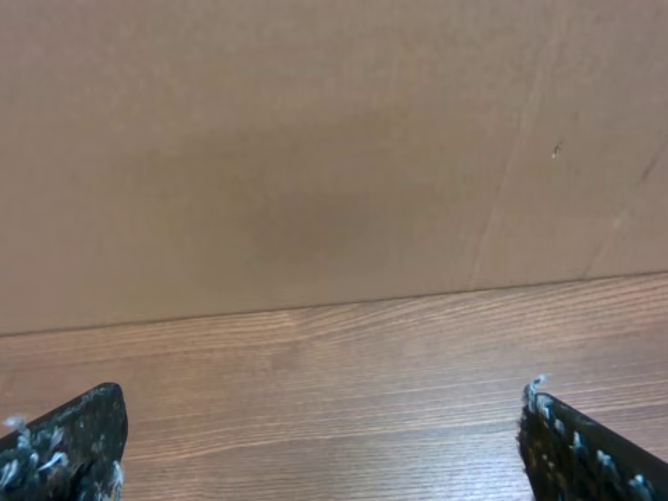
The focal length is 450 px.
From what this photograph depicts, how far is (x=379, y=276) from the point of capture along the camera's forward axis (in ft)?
1.80

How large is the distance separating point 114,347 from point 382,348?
0.35 metres

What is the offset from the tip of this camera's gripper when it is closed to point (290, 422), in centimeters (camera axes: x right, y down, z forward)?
(-4.8, 16.1, 41.6)

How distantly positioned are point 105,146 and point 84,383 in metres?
0.34

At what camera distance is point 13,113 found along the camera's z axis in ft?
1.12

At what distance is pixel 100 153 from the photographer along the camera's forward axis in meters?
0.38

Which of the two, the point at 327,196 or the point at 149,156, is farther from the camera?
the point at 327,196

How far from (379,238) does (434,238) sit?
62 millimetres

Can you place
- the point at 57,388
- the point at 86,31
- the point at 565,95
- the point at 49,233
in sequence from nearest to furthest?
the point at 86,31, the point at 565,95, the point at 49,233, the point at 57,388

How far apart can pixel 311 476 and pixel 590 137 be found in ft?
1.40

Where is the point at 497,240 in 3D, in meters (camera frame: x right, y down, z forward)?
(0.182, -0.012, 0.505)

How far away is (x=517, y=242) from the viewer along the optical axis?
1.670ft

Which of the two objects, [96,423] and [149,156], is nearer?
[96,423]

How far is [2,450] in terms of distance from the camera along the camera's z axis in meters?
0.07

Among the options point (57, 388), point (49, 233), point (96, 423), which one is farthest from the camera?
point (57, 388)

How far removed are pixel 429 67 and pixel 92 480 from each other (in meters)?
0.33

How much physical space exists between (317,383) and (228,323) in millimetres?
146

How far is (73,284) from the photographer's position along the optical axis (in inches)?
20.82

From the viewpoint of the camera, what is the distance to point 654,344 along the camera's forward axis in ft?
1.71

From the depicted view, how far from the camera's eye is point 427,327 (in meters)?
0.56

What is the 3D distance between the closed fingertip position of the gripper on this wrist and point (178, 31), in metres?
0.29

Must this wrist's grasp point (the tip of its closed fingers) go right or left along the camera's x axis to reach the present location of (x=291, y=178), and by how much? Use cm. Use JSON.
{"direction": "left", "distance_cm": 3.7}

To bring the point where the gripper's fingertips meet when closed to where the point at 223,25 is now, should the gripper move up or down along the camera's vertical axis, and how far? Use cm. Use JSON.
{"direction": "up", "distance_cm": 18.3}

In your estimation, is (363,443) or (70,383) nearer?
(363,443)

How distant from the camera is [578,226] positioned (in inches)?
19.36

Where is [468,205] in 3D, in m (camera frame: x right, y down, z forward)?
(0.135, -0.045, 0.455)

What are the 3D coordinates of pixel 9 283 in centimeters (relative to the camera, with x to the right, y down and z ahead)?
(-37.9, 3.8, 52.1)
